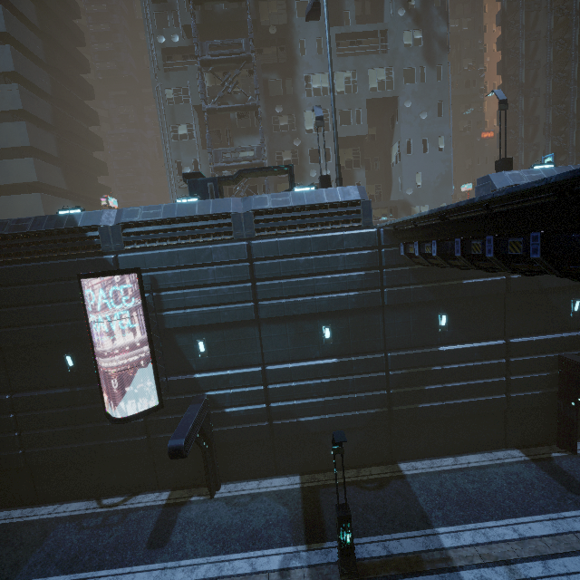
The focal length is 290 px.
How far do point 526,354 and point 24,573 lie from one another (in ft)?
77.9

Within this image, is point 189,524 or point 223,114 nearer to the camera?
point 189,524

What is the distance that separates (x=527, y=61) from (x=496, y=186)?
3321cm

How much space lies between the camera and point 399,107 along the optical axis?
2619 cm

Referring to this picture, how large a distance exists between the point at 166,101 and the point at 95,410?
82.4 ft

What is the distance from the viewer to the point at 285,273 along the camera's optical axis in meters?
13.3

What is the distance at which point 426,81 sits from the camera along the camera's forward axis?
85.1ft

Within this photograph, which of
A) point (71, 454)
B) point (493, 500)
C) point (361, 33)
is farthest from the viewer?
point (361, 33)

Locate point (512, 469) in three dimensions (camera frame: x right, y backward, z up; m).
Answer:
(10.58, -13.80, -8.56)

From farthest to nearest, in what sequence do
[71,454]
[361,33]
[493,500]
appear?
[361,33] → [71,454] → [493,500]

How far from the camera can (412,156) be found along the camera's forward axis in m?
26.7

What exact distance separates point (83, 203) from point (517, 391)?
1691 inches

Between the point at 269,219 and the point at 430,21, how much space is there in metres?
26.8

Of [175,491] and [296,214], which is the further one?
[175,491]

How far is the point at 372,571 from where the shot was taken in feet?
33.2

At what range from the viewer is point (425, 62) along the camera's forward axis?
25703mm

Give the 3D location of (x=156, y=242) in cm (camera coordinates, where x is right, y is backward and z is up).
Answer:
(-615, -1334, 219)

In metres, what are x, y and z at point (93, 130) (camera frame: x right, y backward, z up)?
(-36.39, -53.78, 29.50)

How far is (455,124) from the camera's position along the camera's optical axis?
1981 inches

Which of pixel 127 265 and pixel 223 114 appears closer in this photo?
pixel 127 265

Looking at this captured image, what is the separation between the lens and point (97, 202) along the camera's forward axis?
36.1m

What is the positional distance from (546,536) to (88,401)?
19672 mm

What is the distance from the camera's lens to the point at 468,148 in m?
52.8
